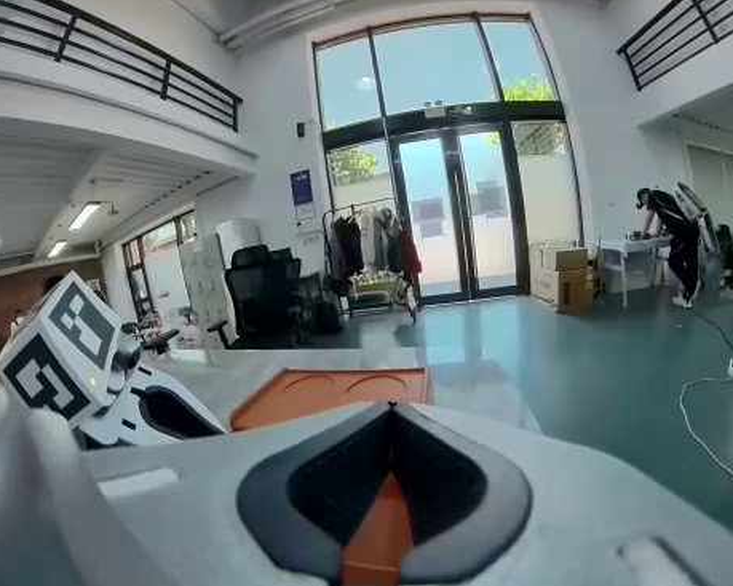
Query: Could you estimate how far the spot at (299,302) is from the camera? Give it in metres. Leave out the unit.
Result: 2.61
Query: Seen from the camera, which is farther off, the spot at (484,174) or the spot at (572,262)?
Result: spot at (484,174)
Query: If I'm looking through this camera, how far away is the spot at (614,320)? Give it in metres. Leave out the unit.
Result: 1.60
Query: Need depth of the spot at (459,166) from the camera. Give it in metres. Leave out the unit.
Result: 2.75
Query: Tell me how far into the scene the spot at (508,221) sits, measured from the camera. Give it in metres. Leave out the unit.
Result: 2.74
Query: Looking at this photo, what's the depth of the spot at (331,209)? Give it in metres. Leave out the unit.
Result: 3.18
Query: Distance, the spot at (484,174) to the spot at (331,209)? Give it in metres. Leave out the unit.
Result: 2.10
